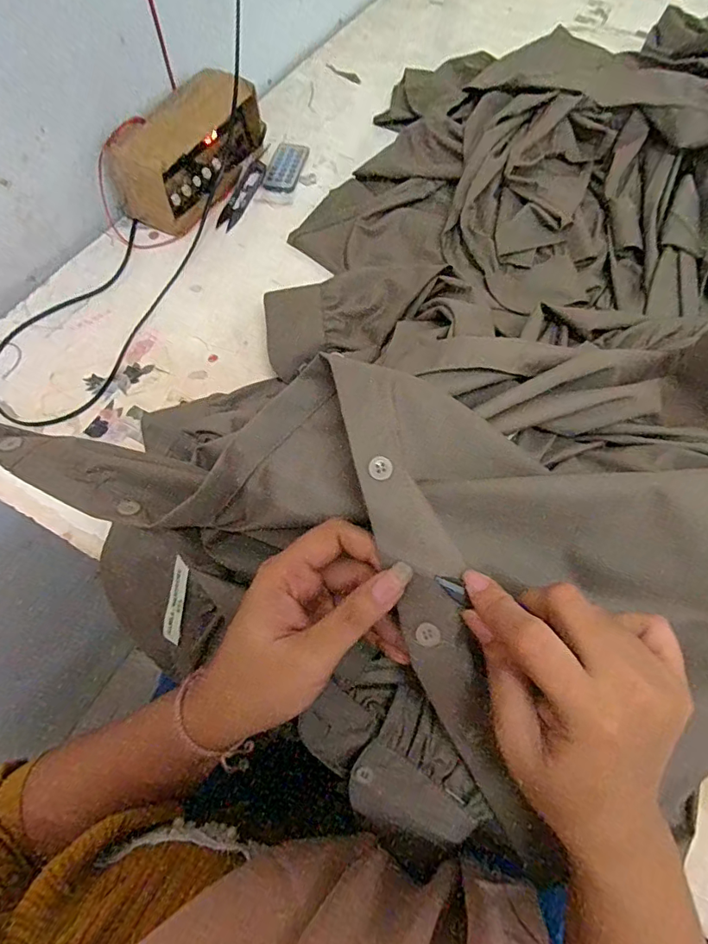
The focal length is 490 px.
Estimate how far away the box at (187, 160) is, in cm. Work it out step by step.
Edge pixels: (124, 211), (254, 86)
True size parallel to the image plane ~ 20.3 cm
Size in pixels = sqrt((254 - 124)**2 + (211 - 86)**2) = 180 px
Distance = focal length * true size / size in pixels = 490 * 20.3 / 180 = 55.3 cm
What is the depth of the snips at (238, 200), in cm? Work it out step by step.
Edge pixels: (258, 159), (216, 229)
True size parallel to the image plane ~ 9.5 cm
Size in pixels = sqrt((258 - 216)**2 + (229 - 159)**2) = 82 px
Distance = focal length * true size / size in pixels = 490 * 9.5 / 82 = 56.8 cm
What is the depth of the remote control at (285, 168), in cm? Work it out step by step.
Edge pixels: (294, 143), (274, 193)
True size parallel to the image plane ~ 6.5 cm
Size in pixels = sqrt((294 - 274)**2 + (193 - 143)**2) = 54 px
Distance = focal length * true size / size in pixels = 490 * 6.5 / 54 = 59.0 cm
